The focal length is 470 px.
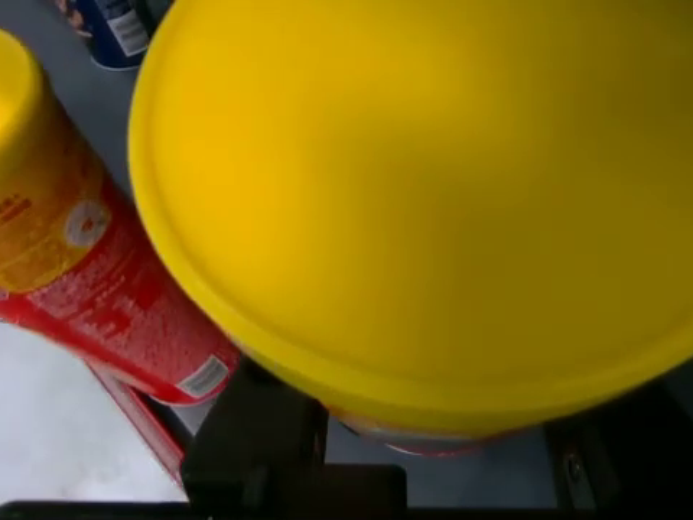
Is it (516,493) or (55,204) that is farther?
(516,493)

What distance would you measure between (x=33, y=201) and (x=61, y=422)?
0.24 meters

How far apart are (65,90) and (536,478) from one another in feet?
1.58

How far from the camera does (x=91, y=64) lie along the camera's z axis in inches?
18.11

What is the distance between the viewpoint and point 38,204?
0.437ft

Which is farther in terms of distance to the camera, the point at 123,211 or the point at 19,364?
the point at 19,364

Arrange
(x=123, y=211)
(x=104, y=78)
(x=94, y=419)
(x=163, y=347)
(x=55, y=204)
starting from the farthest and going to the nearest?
(x=104, y=78) → (x=94, y=419) → (x=163, y=347) → (x=123, y=211) → (x=55, y=204)

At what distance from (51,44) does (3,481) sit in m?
0.39

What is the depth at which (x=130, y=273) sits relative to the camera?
0.18 m

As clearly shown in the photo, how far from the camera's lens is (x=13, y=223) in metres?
0.13

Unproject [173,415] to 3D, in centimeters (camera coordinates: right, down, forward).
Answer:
(-10.1, 9.2, 29.2)

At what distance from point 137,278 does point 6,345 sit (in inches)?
9.04

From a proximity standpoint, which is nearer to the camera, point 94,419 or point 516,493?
point 516,493

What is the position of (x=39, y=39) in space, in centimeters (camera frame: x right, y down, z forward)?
(-29.1, -21.1, 48.5)

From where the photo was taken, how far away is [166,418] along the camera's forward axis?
292mm

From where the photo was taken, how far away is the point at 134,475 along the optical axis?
295 mm

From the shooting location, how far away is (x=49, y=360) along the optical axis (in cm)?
33.6

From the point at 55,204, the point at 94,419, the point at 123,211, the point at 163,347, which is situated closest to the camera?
the point at 55,204

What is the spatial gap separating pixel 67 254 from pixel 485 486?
0.23m

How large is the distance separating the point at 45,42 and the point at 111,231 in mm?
427

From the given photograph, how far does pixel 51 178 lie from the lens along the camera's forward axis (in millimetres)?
134

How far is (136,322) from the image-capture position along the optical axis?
19.5cm

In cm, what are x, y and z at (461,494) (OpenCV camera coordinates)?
(6.3, 12.7, 25.3)
